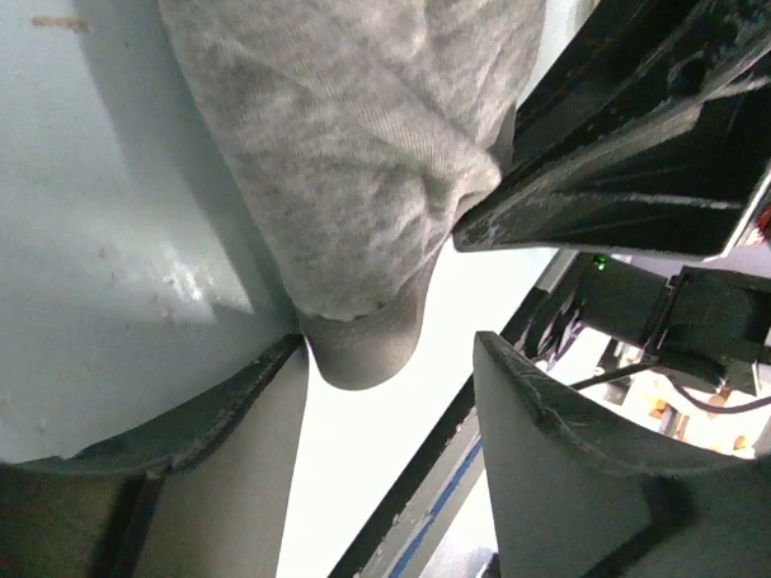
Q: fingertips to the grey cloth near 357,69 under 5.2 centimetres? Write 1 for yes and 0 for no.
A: 0
